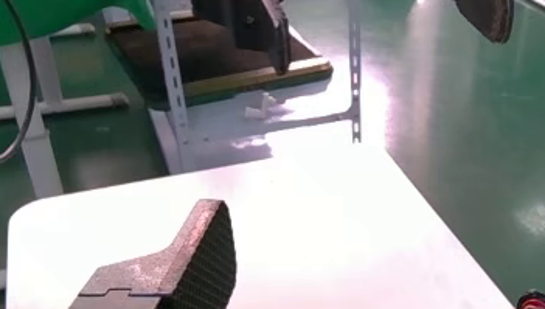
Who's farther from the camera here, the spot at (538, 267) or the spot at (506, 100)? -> The spot at (506, 100), I'd say.
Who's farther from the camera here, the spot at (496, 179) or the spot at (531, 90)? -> The spot at (531, 90), I'd say.
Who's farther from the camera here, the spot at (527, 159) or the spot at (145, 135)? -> The spot at (145, 135), I'd say.
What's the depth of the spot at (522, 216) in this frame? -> I'd estimate 1.95 m.
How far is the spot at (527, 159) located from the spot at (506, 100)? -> Roughly 0.44 m in a straight line.
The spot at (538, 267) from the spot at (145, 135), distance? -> approx 1.57 m
